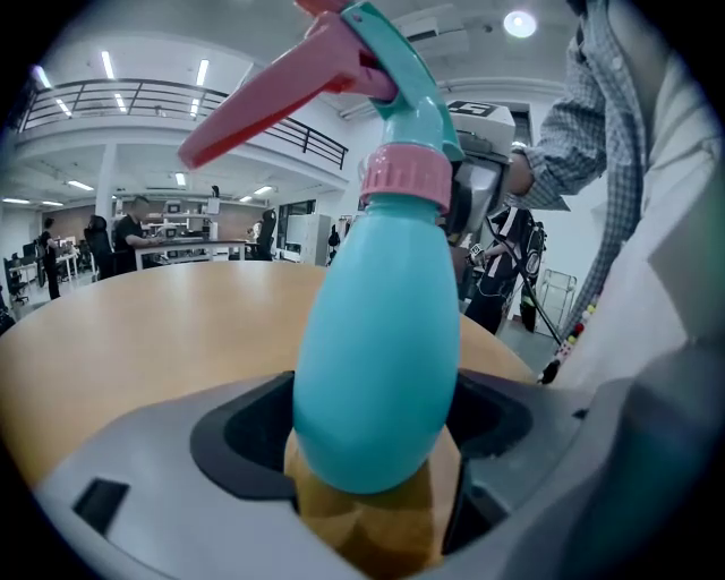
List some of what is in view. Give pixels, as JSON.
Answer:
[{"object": "bottle", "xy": [380, 341]}]

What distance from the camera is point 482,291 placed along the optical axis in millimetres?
1088

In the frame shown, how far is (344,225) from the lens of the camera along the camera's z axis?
4.011 metres

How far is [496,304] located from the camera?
102.5cm

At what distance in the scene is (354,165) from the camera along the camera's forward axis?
3.739m

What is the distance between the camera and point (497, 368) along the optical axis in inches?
7.10

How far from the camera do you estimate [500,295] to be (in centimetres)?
99.6

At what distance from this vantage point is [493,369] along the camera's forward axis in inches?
7.07

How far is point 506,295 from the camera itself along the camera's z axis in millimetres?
996
